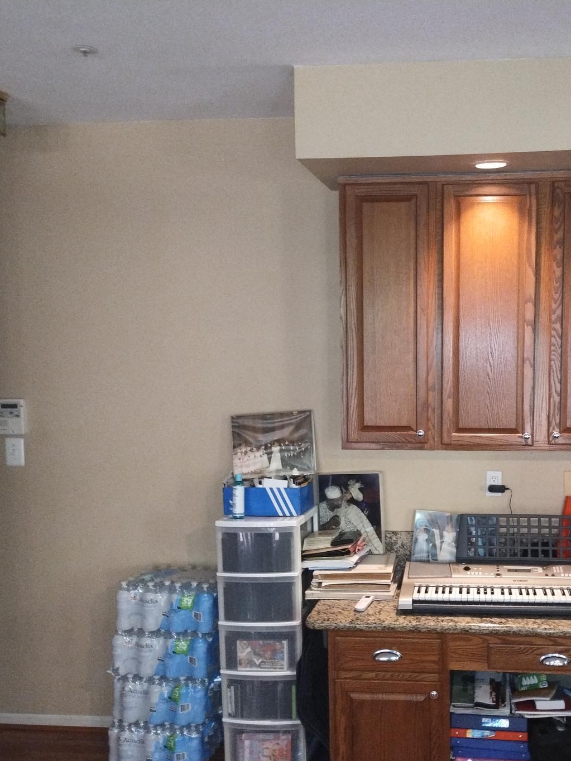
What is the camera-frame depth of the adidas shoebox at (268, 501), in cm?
356.8
